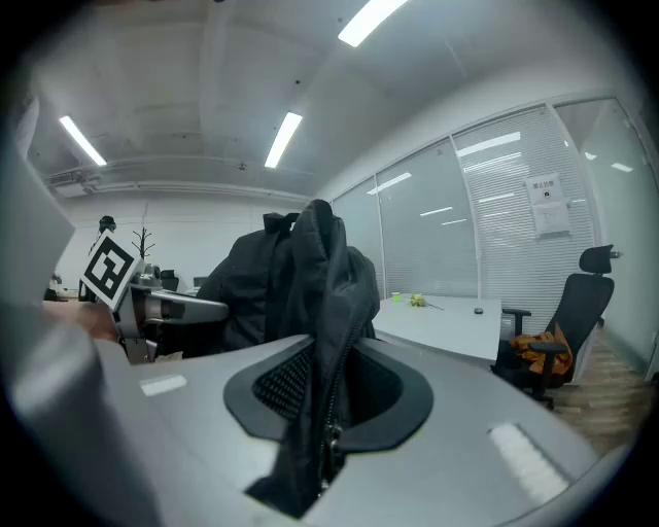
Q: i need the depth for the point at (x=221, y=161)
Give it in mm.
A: 2369 millimetres
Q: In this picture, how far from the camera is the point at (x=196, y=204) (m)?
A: 2.651 metres
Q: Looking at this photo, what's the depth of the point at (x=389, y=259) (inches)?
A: 74.3 inches
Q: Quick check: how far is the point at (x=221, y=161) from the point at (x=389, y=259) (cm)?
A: 349.9 centimetres
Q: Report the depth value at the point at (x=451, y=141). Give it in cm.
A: 111.8 centimetres
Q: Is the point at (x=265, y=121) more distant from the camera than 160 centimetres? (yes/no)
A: yes
